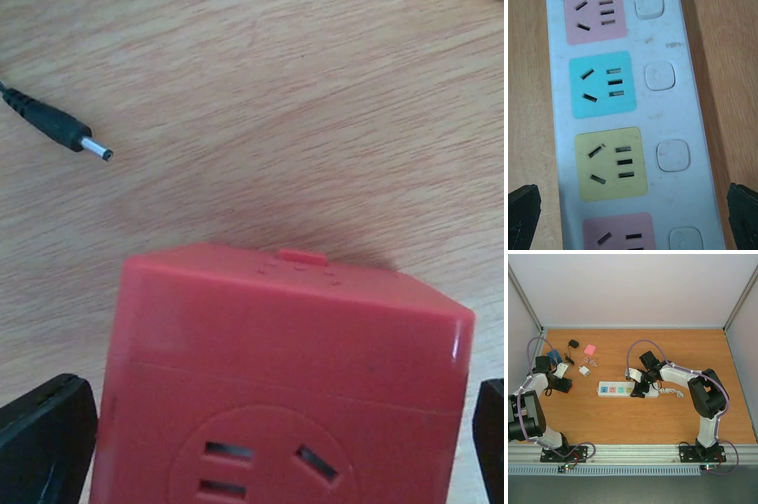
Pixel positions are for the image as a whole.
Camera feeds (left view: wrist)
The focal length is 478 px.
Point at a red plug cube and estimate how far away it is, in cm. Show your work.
Pixel: (286, 348)
Edges: (104, 379), (460, 423)
Apparent span = sqrt((460 - 104)^2 + (423 - 379)^2) = 359 px
True span ≈ 5.6 cm
Depth = focal length * true span / apparent span = 478 * 5.6 / 359 = 7.5 cm
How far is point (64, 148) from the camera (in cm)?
13.6
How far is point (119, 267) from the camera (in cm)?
13.6
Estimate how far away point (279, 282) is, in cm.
7.7
